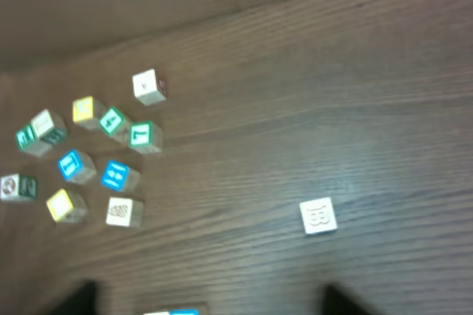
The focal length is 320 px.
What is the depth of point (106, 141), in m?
0.435
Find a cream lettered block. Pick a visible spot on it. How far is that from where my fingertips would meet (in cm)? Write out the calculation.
Where the fingertips would meet: pixel (218, 296), depth: about 9.5 cm
Cream lettered block: pixel (150, 93), depth: about 39.8 cm
Forward = object depth - fingertip depth = 39.8 - 9.5 = 30.3 cm
Right of the fingertips: about -8.5 cm
Down from the fingertips: about -13.9 cm
Straight-line distance = sqrt(forward^2 + right^2 + down^2) = sqrt(30.3^2 + (-8.5)^2 + (-13.9)^2) = 34.4 cm
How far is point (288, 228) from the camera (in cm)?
34.2
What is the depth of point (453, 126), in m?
0.318
